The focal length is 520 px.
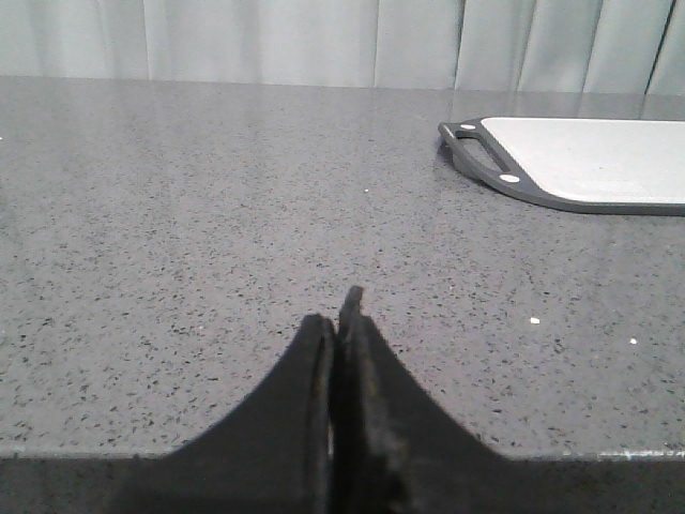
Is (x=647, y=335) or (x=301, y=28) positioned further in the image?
(x=301, y=28)

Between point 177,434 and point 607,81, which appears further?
point 607,81

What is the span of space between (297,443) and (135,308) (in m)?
0.211

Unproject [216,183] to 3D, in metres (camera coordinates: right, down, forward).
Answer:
(-0.097, -0.038, 0.403)

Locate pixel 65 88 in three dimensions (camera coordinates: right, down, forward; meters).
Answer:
(-0.358, -0.187, 0.683)

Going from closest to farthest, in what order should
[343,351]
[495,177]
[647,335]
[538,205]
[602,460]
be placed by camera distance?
[343,351] → [602,460] → [647,335] → [538,205] → [495,177]

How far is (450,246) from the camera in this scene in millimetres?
321

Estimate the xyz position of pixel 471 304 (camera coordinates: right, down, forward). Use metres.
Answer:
(0.065, 0.036, 0.266)

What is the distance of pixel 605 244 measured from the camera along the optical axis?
1.081ft

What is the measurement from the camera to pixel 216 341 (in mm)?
235

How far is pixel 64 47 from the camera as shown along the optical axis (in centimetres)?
72.2

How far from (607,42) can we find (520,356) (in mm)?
661

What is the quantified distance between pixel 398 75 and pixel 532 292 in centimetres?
53.4

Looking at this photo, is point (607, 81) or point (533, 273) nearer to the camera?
point (533, 273)

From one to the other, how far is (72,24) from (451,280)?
67.1cm

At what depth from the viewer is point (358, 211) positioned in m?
0.364

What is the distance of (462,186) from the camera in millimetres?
413

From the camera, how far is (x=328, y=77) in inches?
29.48

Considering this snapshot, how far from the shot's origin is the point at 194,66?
73.8 centimetres

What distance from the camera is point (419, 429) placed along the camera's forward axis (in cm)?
7.3

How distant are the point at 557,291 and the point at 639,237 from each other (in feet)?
0.335

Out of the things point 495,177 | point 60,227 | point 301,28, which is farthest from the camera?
point 301,28

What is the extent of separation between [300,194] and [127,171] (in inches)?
5.67
